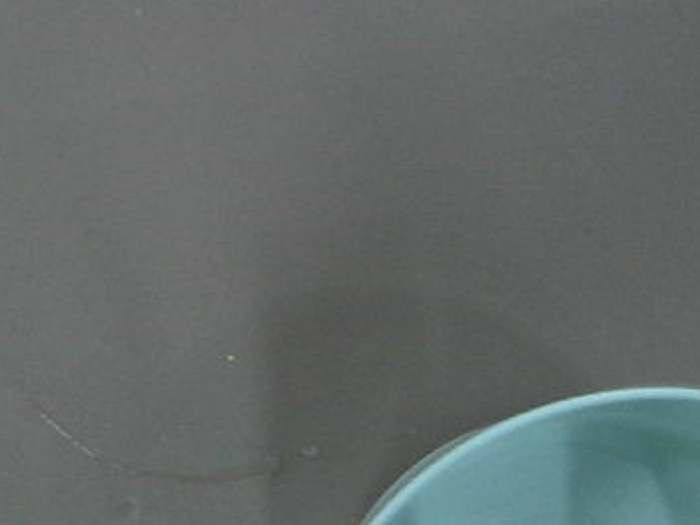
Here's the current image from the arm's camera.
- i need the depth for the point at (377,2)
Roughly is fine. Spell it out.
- nineteen centimetres
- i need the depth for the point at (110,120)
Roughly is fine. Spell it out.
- nineteen centimetres
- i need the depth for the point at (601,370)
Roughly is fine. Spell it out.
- twenty centimetres
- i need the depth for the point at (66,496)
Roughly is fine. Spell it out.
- nineteen centimetres
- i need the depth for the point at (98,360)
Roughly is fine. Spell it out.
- nineteen centimetres
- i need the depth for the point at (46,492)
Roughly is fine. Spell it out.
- nineteen centimetres
